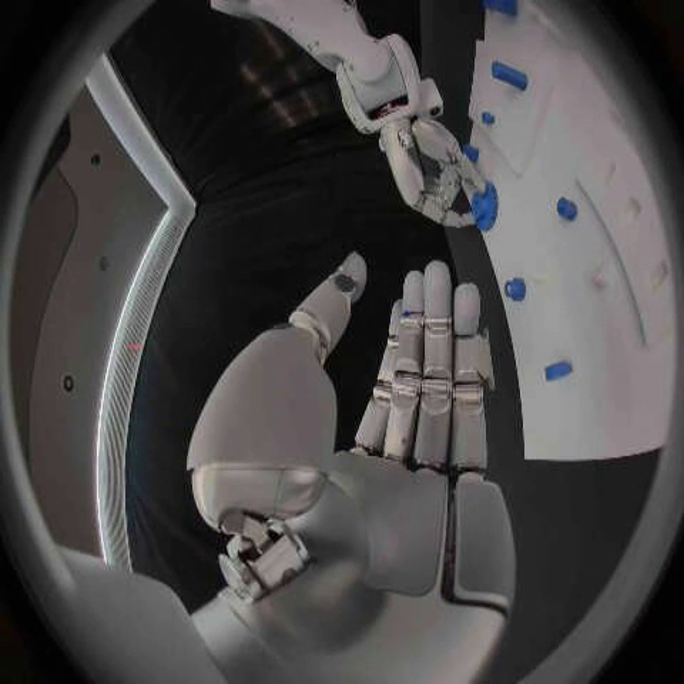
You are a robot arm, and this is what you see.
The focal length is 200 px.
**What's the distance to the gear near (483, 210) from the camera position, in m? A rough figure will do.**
It's roughly 0.23 meters from the lens.

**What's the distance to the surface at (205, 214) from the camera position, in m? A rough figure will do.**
It's roughly 1.28 meters from the lens.

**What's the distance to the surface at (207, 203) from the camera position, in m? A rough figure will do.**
It's roughly 1.35 meters from the lens.

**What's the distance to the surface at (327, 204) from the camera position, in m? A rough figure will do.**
It's roughly 0.93 meters from the lens.

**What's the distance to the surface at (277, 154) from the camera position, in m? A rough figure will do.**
It's roughly 1.17 meters from the lens.

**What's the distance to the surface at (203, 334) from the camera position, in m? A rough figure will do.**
It's roughly 0.84 meters from the lens.

